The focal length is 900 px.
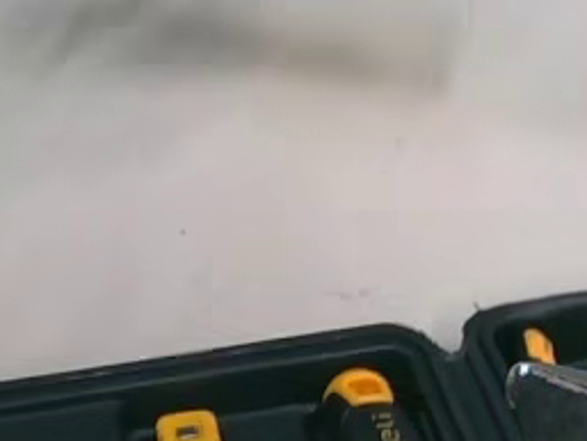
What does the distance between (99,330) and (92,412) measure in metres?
0.043

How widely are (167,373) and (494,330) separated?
97 millimetres

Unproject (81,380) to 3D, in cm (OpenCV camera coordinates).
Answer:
(-6.2, 4.7, 25.4)

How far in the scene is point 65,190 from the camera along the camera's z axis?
343 mm

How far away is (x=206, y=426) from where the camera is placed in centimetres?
24.9

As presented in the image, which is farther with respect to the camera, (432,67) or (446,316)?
(432,67)

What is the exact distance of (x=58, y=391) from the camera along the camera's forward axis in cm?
25.2

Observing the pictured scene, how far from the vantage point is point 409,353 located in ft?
0.880

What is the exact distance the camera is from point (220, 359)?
0.855ft

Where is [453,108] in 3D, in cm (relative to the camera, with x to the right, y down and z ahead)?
(6.3, -4.4, 38.7)

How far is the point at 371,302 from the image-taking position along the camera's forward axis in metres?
0.302

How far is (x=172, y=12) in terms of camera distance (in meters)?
0.440

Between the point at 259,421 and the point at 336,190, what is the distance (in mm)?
113

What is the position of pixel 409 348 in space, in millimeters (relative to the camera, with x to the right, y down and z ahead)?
(33, 38, 269)

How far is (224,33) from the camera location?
0.425 meters

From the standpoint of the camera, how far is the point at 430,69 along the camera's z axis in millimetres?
407

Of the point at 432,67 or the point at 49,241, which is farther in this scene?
the point at 432,67

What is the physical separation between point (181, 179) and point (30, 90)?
3.71 inches

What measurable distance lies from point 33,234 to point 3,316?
0.042 meters
